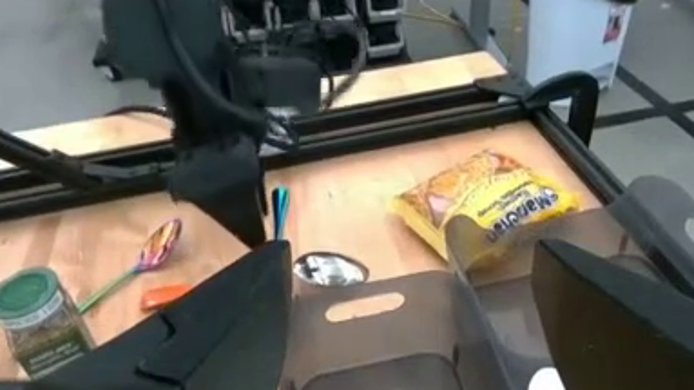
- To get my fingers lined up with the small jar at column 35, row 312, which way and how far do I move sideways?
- 22.1 centimeters to the left.
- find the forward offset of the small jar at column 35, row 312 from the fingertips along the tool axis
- 22.9 centimeters.
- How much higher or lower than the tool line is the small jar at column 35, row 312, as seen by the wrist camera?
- 17.2 centimeters down.
